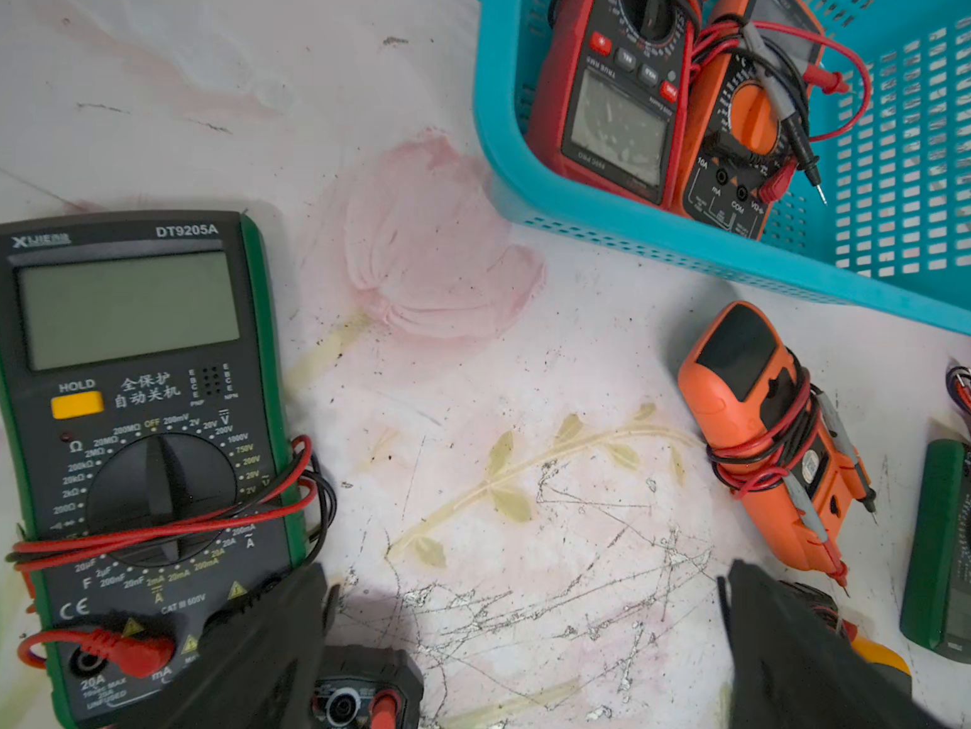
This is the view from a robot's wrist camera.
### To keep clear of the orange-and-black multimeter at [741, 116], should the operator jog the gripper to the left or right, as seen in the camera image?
left

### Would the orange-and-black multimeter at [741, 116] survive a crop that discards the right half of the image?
no

